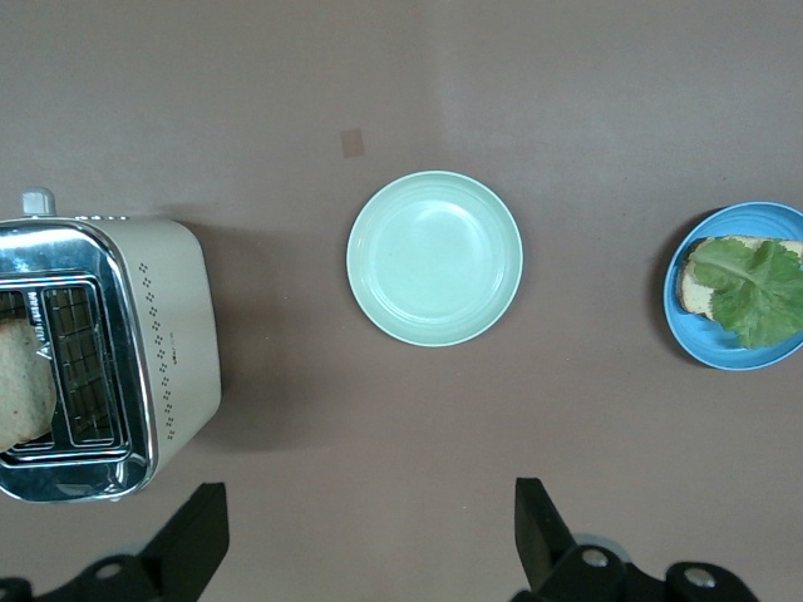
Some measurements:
Would shoving the blue plate at (729,358) rightward bring it closer to the middle of the picture?
No.
If you stood in front of the camera, facing it, which way, left or right, would you turn your head to look straight at the toaster?
Right.
With a horizontal ruler's zero at the left edge of the photo, which has the smaller reading, the crinkly green lettuce leaf or the toaster?
The toaster.
